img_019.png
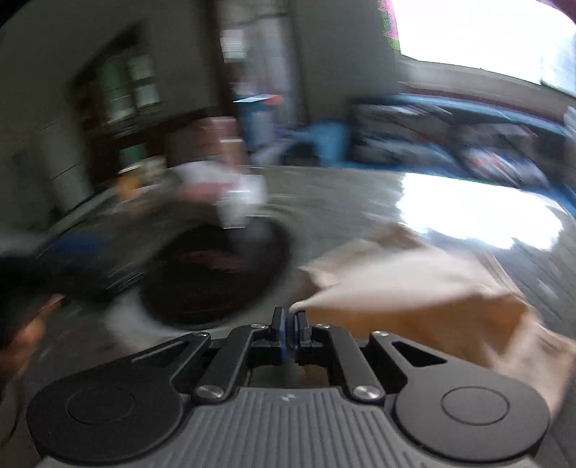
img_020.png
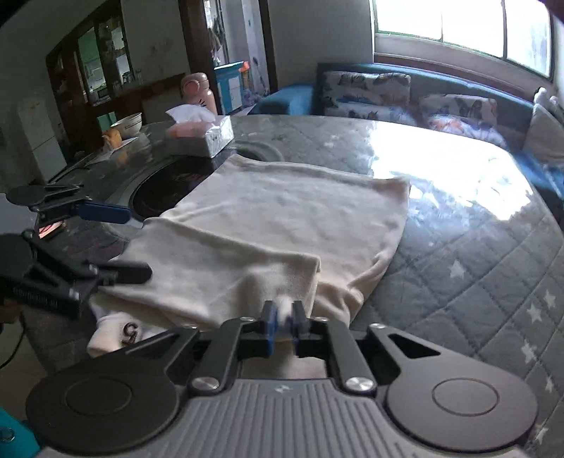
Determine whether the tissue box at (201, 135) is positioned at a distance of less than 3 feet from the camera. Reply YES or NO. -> YES
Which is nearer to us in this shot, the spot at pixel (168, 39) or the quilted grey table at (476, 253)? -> quilted grey table at (476, 253)
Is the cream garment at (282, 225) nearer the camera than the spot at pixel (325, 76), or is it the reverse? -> cream garment at (282, 225)
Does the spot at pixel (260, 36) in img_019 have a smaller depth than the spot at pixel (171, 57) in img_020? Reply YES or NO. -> NO
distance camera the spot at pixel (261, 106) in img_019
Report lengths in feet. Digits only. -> 10.0
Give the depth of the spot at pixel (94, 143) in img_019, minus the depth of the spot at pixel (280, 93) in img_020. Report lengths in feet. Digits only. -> 5.9
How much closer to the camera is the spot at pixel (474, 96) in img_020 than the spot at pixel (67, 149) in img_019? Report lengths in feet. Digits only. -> 5.2
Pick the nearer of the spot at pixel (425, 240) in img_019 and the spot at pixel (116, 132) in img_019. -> spot at pixel (425, 240) in img_019
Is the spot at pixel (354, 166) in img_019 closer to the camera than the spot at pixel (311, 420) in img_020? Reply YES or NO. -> NO
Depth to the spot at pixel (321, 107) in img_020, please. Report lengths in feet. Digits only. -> 5.2
